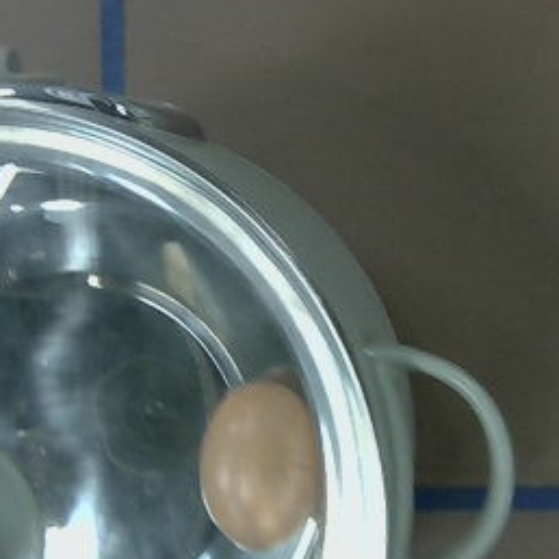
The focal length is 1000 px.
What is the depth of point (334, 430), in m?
0.29
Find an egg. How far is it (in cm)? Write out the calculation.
Location: (261, 449)
Opposite edges: (261, 382), (261, 549)
Size in pixels = 549 − 382 = 167 px
Physical size ≈ 5.6 cm
Distance = focal length × physical size ÷ size in pixels = 1000 × 5.6 ÷ 167 = 33.5 cm
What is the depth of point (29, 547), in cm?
24.9
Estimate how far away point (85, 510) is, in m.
0.37
